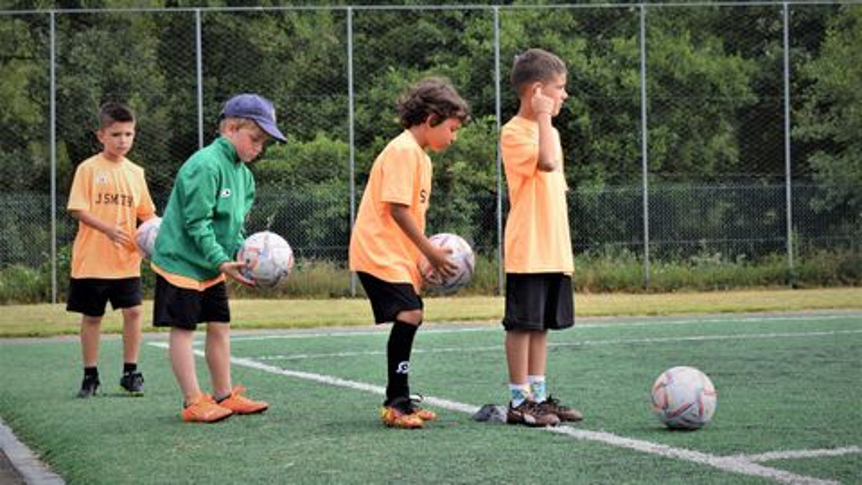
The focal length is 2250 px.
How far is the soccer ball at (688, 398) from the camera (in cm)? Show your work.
Opposite edges: (650, 398), (717, 398)
Physical size ~ 30.6 cm
Size in pixels = 717 - 650 = 67 px
Depth = focal length * physical size / size in pixels = 2250 * 30.6 / 67 = 1027.6 cm
